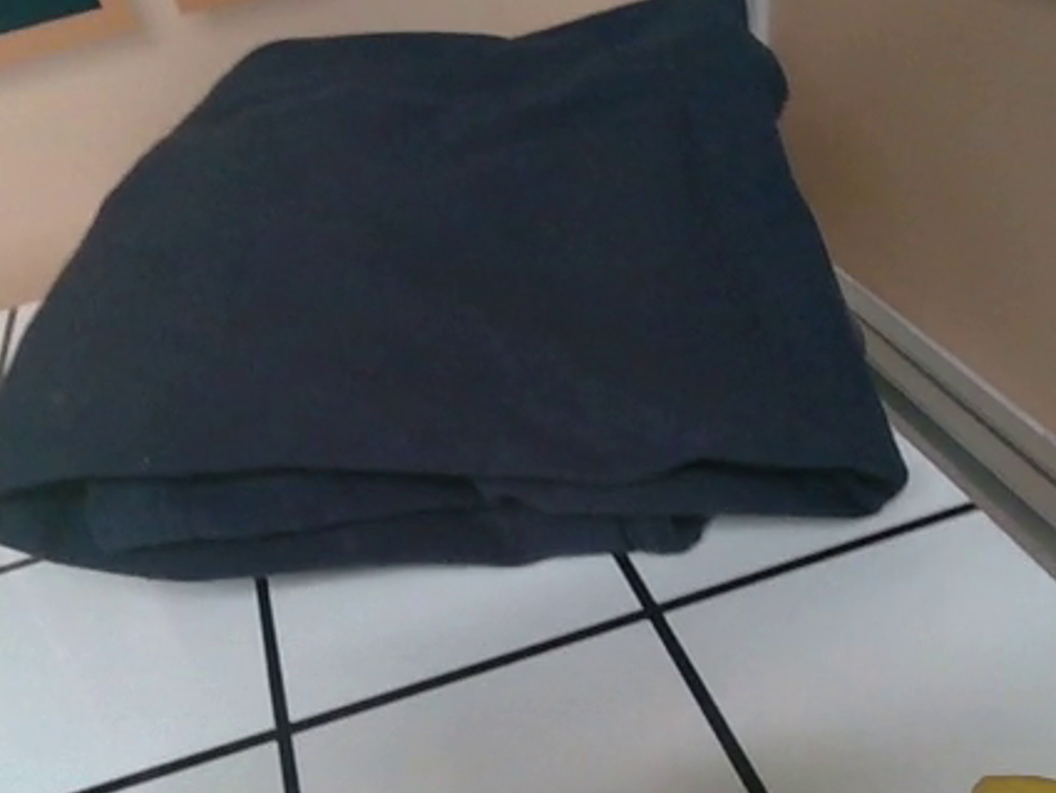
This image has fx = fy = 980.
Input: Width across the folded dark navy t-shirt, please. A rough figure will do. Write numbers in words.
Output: nine inches
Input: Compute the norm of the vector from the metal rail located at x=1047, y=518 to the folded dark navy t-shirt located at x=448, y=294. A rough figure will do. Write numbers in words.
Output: seven inches
